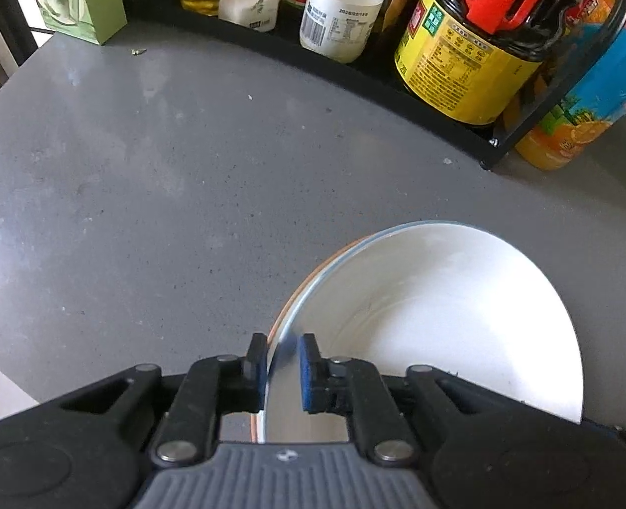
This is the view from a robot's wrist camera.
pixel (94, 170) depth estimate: 8.6 inches
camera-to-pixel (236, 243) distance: 8.8 inches
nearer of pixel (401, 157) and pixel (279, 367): pixel (279, 367)
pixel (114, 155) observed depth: 8.8 inches
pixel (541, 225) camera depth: 11.1 inches
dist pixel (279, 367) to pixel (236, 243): 3.8 inches
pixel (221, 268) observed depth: 8.5 inches
